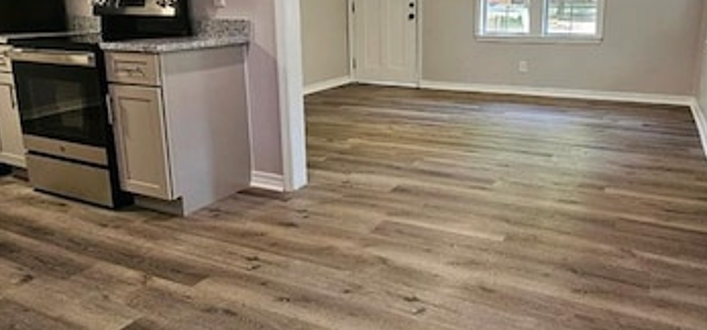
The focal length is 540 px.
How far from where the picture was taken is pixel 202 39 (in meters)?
2.84

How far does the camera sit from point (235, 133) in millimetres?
3078

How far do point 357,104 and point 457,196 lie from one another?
2.79m

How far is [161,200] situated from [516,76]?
175 inches

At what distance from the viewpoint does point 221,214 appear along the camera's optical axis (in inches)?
114

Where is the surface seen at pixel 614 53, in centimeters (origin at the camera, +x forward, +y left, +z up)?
(542, -278, 118)

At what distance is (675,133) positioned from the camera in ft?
13.7

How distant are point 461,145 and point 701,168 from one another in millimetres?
1601

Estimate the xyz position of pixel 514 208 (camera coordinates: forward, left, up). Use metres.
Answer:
(2.82, -0.86, -0.23)

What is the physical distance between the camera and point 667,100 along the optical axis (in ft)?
17.3

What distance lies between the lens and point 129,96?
2719 millimetres

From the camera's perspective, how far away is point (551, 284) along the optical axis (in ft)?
6.85

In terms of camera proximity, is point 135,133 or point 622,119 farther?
point 622,119

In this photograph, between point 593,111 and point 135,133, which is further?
point 593,111

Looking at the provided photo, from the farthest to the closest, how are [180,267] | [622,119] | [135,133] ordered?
[622,119] > [135,133] > [180,267]

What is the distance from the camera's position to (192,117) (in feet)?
9.19

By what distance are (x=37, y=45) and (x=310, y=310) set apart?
2119 mm

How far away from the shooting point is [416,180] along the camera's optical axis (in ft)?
10.8

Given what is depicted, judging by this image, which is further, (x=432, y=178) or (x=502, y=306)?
(x=432, y=178)

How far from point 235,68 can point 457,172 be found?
4.96 ft

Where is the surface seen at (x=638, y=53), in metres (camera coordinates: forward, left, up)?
(5.30, -2.98, 1.16)

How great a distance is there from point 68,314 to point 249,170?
1347 mm

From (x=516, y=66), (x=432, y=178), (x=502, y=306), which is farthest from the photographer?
(x=516, y=66)
